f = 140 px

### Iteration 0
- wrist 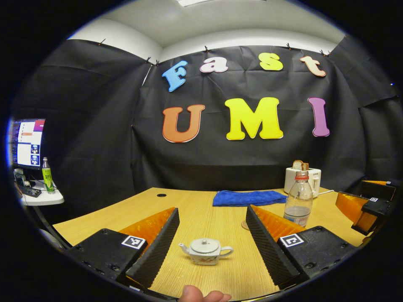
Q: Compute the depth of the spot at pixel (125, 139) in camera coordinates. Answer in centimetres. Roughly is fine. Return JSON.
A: {"estimate_cm": 82}
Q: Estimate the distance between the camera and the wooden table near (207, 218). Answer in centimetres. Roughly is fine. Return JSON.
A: {"estimate_cm": 39}

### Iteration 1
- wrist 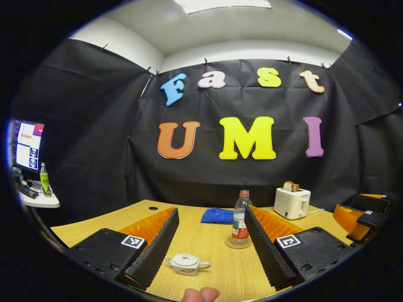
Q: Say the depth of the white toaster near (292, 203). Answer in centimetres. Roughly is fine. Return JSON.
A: {"estimate_cm": 43}
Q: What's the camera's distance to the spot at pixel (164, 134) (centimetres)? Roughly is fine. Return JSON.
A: {"estimate_cm": 87}
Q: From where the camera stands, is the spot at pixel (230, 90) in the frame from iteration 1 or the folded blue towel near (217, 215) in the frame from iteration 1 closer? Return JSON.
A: {"estimate": "folded blue towel near (217, 215) in the frame from iteration 1"}
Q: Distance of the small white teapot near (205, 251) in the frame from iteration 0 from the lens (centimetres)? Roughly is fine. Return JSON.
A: {"estimate_cm": 16}
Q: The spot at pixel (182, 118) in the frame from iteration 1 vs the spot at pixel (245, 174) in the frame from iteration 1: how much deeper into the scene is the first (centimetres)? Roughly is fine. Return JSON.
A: {"estimate_cm": 21}
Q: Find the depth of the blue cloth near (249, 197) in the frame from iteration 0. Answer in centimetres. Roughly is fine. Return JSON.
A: {"estimate_cm": 52}
